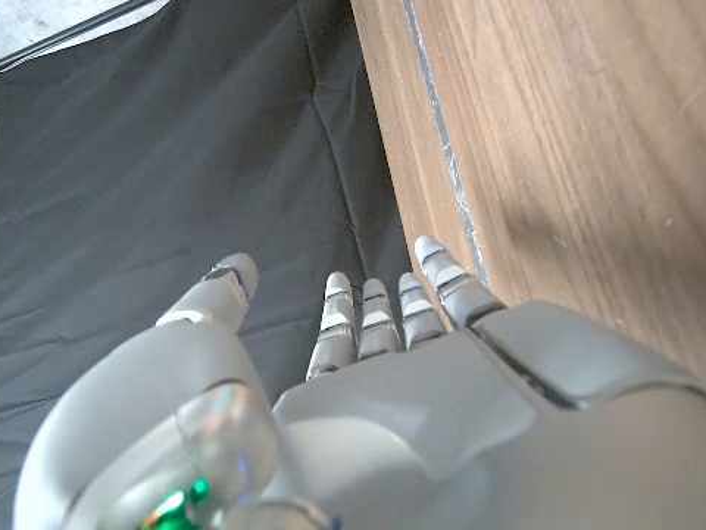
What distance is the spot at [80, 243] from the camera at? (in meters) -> 0.600 meters from the camera.
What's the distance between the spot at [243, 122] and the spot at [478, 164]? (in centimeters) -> My estimate is 53.2 centimeters.
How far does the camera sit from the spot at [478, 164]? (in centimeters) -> It's roughly 23.9 centimeters from the lens.
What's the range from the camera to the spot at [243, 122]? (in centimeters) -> The spot at [243, 122] sits about 63.2 centimeters away.
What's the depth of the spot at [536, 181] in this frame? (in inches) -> That's 7.1 inches.
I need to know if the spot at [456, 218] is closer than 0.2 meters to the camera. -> no
